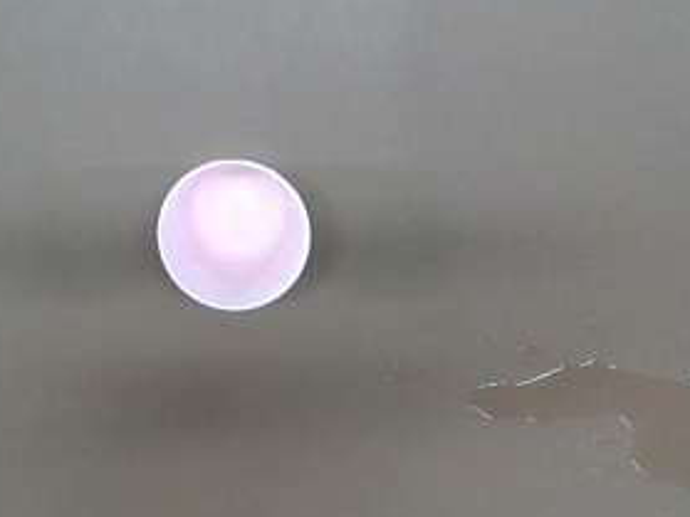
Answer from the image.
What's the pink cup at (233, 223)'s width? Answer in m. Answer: 0.083
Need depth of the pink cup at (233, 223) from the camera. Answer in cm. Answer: 55.6
